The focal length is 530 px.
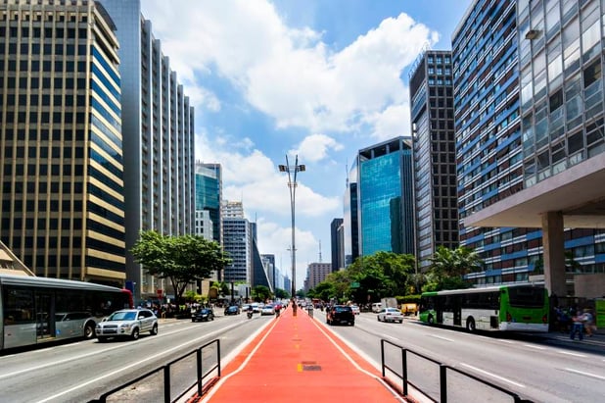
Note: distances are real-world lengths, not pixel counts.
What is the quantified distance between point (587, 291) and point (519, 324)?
505 inches

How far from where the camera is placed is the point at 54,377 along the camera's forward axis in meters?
14.7

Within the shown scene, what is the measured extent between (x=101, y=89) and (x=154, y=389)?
7809 centimetres

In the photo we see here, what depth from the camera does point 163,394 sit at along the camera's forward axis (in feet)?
25.9

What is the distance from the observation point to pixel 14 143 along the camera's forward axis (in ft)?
243

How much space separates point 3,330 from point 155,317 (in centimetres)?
1160

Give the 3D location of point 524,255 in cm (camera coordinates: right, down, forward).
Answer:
(3355, 815, 7969)

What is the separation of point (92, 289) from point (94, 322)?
6.14 ft

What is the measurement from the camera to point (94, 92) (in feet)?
247

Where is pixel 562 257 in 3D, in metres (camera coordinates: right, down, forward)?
(17.71, 3.80, 35.88)

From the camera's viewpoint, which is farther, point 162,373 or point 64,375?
point 64,375

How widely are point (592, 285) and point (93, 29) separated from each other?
70817 mm

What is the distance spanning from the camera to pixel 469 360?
56.7 ft

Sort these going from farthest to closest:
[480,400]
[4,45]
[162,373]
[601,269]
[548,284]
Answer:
[4,45], [601,269], [548,284], [162,373], [480,400]

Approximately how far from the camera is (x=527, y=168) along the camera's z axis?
3697cm

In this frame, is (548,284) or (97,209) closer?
(548,284)

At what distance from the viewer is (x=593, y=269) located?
6525 cm

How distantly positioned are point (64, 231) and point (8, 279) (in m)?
53.3

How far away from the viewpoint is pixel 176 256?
6066cm

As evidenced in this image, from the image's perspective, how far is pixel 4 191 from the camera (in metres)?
72.8

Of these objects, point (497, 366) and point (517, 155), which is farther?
point (517, 155)

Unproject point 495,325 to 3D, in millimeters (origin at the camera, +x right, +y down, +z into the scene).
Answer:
(10824, 6906, 29484)

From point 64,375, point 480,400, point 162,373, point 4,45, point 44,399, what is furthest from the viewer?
point 4,45
